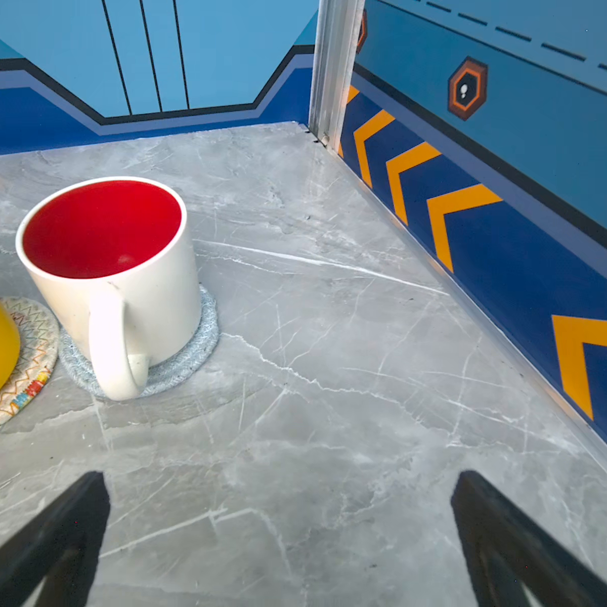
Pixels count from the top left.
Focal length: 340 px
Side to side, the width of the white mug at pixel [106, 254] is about eight centimetres.
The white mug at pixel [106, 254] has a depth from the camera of twenty-three centimetres.
